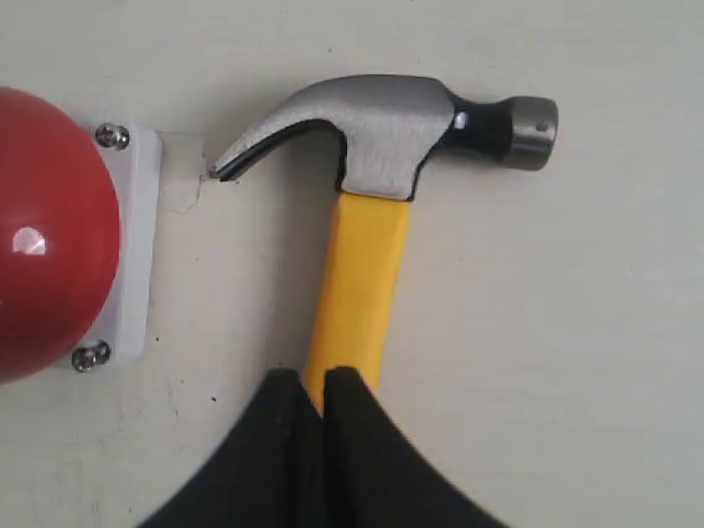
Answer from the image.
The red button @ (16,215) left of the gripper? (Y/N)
Y

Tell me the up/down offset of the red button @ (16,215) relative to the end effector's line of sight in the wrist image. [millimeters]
Up: 20 millimetres

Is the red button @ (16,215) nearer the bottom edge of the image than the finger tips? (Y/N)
N

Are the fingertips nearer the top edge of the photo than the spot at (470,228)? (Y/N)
N

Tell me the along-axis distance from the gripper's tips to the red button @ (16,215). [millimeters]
67 millimetres

